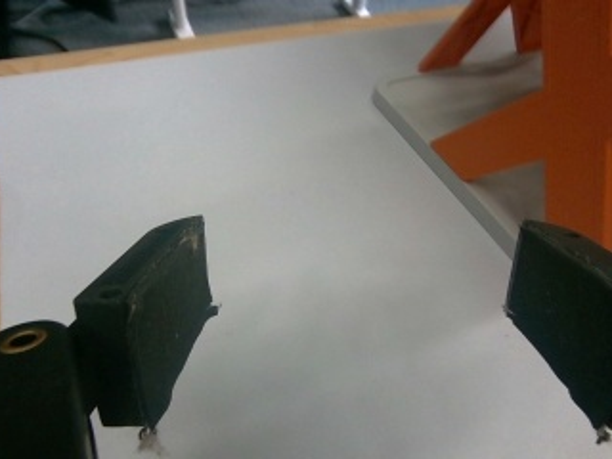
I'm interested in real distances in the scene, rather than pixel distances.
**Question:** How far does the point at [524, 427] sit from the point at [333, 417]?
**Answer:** About 0.082 m.

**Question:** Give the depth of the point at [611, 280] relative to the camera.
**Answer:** The camera is 0.071 m from the point at [611, 280].

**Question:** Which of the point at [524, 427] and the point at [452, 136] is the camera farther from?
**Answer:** The point at [452, 136], by depth.

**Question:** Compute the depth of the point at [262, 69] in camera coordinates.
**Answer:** Depth: 0.338 m.

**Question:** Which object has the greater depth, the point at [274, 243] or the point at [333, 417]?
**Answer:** That would be the point at [274, 243].

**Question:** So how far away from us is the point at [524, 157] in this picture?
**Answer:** Estimated at 0.203 m.

